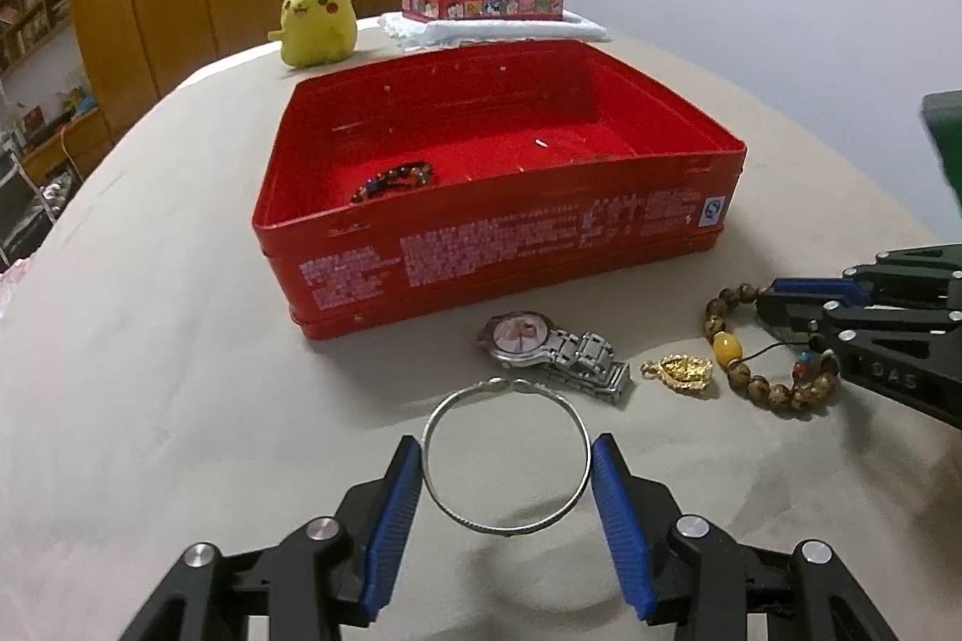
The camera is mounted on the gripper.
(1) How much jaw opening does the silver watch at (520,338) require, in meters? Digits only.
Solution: 0.022
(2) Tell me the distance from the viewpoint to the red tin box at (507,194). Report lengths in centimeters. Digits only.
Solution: 17.2
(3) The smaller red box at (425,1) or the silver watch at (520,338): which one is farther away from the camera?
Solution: smaller red box
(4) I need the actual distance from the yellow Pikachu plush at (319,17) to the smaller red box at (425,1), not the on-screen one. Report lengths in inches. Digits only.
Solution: 8.1
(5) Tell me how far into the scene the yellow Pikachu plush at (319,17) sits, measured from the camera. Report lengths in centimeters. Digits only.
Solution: 47.1
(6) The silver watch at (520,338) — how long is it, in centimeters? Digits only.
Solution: 6.7
